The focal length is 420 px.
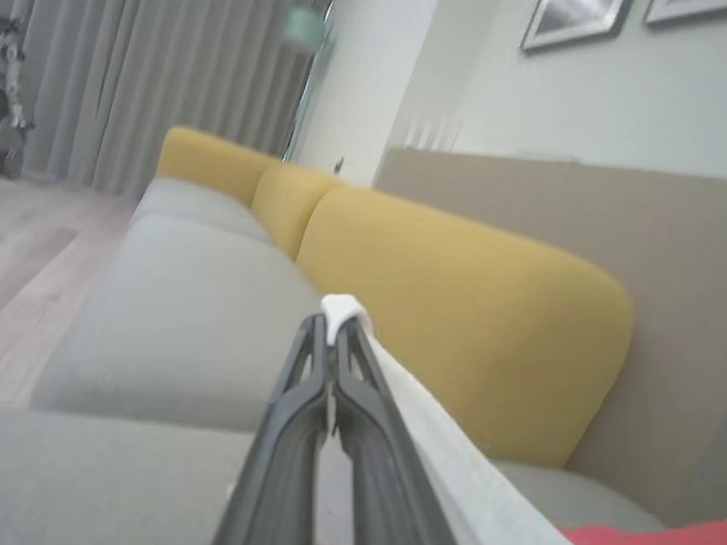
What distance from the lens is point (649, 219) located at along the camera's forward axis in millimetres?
848

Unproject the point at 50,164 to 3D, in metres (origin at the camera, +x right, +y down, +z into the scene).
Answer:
(-2.365, -0.826, 2.980)

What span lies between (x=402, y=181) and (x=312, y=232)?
17.71 inches

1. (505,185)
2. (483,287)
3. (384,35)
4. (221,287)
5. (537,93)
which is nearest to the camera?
(483,287)

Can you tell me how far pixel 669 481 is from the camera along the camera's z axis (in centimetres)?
69.9

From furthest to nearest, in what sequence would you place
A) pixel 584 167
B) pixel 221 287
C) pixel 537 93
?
pixel 537 93
pixel 584 167
pixel 221 287

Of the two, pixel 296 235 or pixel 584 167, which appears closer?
pixel 584 167

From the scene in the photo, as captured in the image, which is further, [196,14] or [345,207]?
[196,14]

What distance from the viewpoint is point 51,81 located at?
2856 mm

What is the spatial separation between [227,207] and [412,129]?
3.233 feet

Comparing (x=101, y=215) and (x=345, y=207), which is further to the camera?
(x=101, y=215)

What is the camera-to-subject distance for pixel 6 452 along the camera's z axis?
288mm

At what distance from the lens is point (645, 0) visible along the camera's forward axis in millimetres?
1272

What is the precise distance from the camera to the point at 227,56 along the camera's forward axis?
10.793 ft

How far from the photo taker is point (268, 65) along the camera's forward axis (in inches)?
134.88

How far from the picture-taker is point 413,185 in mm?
1673

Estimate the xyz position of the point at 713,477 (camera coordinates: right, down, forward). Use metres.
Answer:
(0.582, 0.341, 0.703)

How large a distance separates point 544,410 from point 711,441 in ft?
0.818

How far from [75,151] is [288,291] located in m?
3.006

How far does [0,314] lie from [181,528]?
1211mm

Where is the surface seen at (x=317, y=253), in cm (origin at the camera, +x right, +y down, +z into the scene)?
(-16.2, -6.6, 146.4)

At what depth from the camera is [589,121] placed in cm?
134.4

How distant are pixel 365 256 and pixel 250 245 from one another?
0.453 metres
